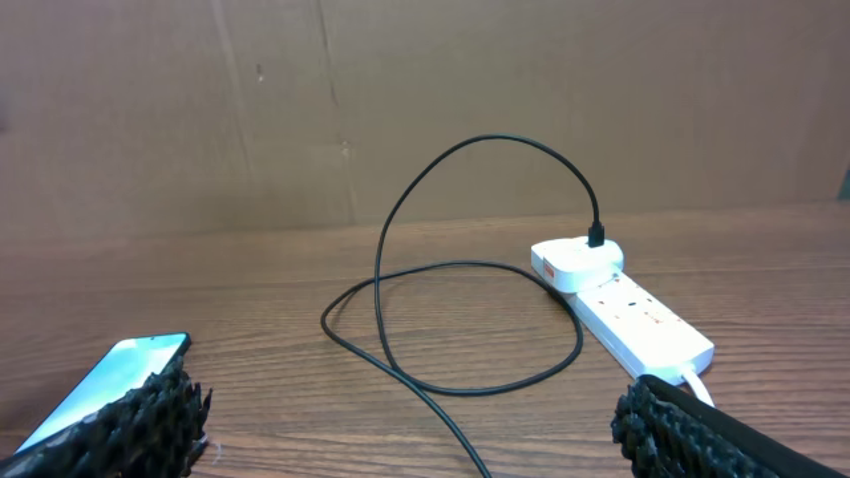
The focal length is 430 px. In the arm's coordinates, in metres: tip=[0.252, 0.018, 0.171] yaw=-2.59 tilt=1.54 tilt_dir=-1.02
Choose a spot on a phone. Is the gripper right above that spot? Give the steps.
Phone: at (137, 357)
Going straight down, the gripper lands: below the picture
Offset right in the picture ≈ -0.285 m
Offset up in the picture ≈ 0.235 m
Picture right, in the arm's axes = (cos(yaw), sin(yaw)) = (cos(-2.59), sin(-2.59)) = (-0.852, -0.524)
Picture up, in the arm's axes = (-sin(yaw), cos(yaw)) = (0.524, -0.852)
Move = offset right · picture right + offset up · picture up = -0.285 · (-0.852, -0.524) + 0.235 · (0.524, -0.852) = (0.366, -0.051) m
New position = tip + move = (0.252, 0.018) + (0.366, -0.051) = (0.618, -0.033) m
Length of the move = √(0.366² + (-0.051)²) = 0.370 m
Lined up (within 0.02 m)? 0.370 ≥ 0.02, so no
